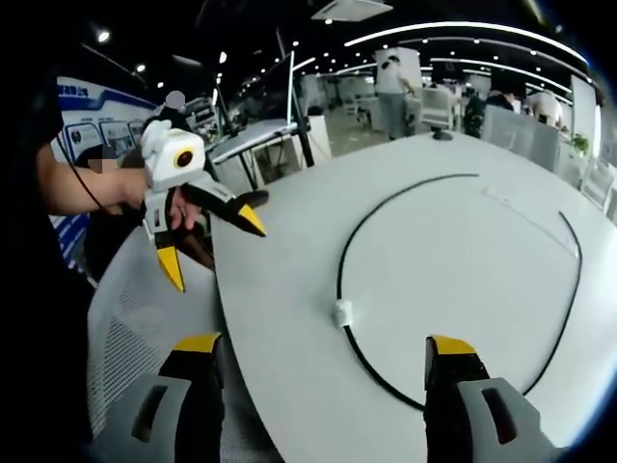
Question: What's the additional depth of the point at (373, 208) compared with the gland near (341, 313) in centimetres?
Answer: Close to 16.8 centimetres.

Question: How far back from the lens is the point at (287, 393) in centimetres?
Answer: Approximately 16.7 centimetres.

Question: Camera-wise, the point at (429, 148) or the point at (343, 354), which is closer?
Answer: Looks like the point at (343, 354).

Question: Farther one, the point at (344, 82) or the point at (286, 73)?
Answer: The point at (344, 82) sits farther back.

Question: For the log: distance between the gland near (341, 313) and the point at (343, 354) in centimetres?
Answer: Around 4.6 centimetres.

Question: Please estimate how far the point at (286, 73) lies from the point at (344, 82). Give it in centimetres.
Answer: Roughly 494.3 centimetres.

